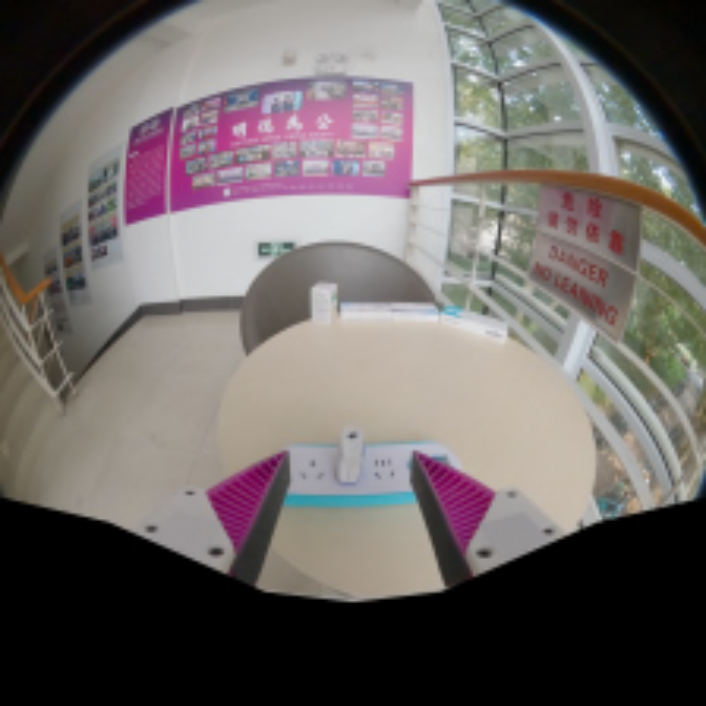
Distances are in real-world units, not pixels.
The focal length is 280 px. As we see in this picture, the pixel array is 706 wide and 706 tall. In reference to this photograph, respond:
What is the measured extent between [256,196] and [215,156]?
0.607 metres

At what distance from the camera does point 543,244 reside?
0.603 meters

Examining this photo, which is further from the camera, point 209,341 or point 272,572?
point 209,341

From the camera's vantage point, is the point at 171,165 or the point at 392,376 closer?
the point at 392,376

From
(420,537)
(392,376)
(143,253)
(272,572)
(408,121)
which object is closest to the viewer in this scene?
(420,537)

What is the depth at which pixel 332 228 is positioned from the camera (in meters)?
2.186

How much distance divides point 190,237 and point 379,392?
102.26 inches

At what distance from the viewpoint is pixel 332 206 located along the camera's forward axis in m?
2.080

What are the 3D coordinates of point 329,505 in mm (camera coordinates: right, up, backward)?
(-23, -146, -232)

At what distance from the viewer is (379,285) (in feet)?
3.872

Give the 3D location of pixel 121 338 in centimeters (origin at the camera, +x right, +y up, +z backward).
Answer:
(-236.2, 13.4, -203.8)

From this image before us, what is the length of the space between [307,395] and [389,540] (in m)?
0.223

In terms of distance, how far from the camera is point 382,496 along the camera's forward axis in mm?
224

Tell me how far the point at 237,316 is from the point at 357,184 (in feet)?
5.302

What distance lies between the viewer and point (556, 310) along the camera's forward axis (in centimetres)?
181.7

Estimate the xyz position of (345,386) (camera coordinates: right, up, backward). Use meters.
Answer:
(-0.012, -0.049, -0.393)

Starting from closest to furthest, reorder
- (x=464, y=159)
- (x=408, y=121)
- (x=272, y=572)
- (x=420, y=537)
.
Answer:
(x=420, y=537) → (x=272, y=572) → (x=408, y=121) → (x=464, y=159)

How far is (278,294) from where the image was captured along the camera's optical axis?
3.576 ft

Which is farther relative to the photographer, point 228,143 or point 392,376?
point 228,143

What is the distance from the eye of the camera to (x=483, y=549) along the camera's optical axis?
0.069 metres

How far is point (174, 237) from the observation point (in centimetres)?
208.6

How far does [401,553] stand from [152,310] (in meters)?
3.265

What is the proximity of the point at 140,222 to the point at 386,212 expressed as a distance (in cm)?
247.5
